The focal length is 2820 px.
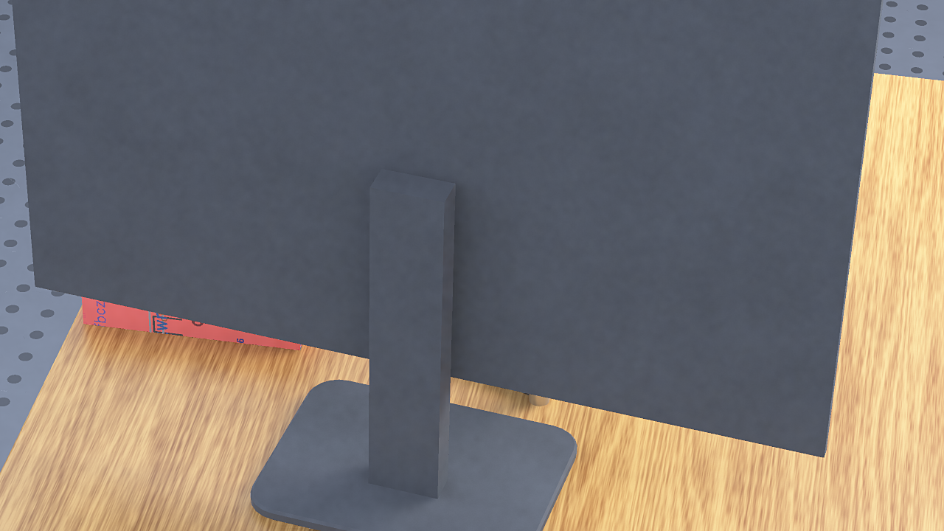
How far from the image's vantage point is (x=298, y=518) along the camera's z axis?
2103mm

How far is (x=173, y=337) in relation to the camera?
2.29 meters

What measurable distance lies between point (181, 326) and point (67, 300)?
1.19 m

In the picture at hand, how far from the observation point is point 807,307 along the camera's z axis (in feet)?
6.41

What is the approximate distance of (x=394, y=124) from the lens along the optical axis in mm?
1975

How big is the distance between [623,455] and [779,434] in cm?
19.6

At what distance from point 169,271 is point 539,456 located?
316 mm

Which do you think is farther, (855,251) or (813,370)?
(855,251)

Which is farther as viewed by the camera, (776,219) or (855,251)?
(855,251)

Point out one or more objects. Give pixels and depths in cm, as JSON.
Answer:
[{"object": "monitor", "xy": [464, 217], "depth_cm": 200.1}]

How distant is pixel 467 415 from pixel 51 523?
33.5 cm

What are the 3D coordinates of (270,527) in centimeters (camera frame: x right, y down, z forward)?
(-15.0, 19.6, 210.7)

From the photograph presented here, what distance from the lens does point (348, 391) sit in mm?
2226

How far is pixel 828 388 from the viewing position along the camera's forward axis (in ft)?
6.51

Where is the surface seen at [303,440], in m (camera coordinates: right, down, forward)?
(-0.130, 0.135, 2.175)

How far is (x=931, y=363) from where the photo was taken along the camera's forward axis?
2.29 metres

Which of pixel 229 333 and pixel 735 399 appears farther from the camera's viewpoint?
pixel 229 333

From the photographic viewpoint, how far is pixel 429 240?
78.28 inches
